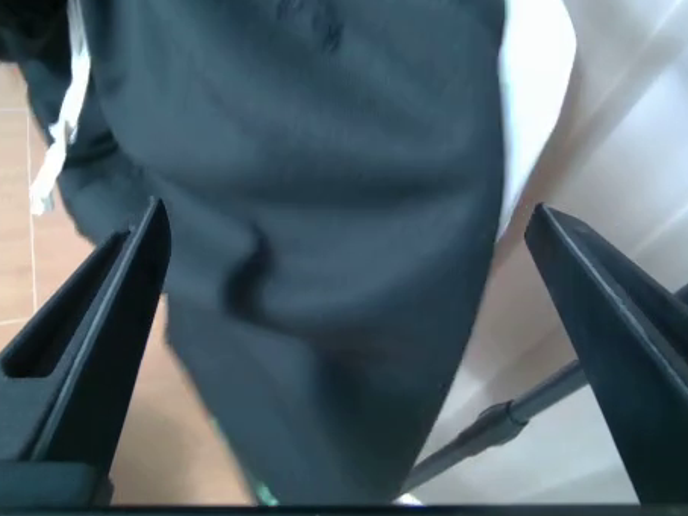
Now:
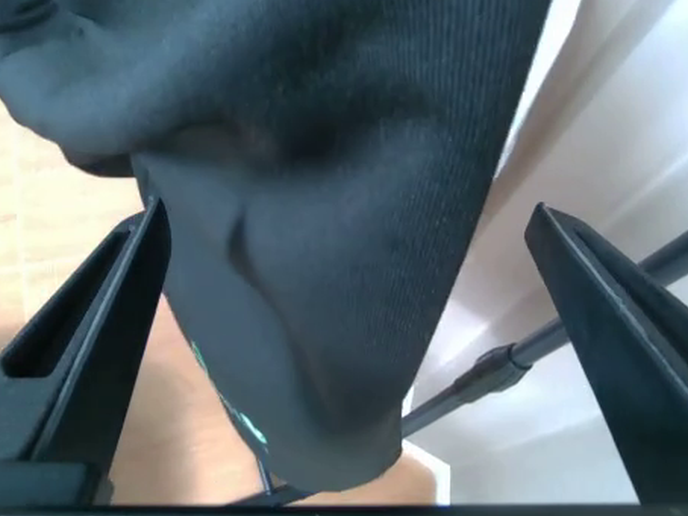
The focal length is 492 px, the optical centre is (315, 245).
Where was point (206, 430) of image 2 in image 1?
[212, 483]
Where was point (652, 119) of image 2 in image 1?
[634, 189]
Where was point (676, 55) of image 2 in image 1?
[652, 134]
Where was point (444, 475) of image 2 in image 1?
out of view
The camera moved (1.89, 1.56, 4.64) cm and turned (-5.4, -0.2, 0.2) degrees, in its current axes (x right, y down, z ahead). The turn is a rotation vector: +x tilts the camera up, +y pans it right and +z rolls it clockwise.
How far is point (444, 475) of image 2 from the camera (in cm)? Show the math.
In image 1: out of view, so can't triangulate
Estimated depth ≈ 111.2 cm
